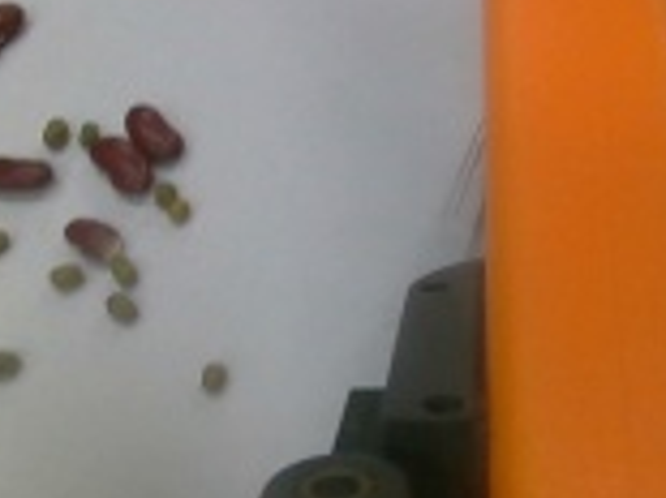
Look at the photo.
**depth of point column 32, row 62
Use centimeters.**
20.8

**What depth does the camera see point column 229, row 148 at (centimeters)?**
18.8

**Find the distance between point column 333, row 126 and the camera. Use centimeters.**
18.7

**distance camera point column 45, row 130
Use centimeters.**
19.5

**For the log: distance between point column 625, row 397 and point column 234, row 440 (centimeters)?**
9.6

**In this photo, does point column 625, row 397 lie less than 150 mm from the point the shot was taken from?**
yes

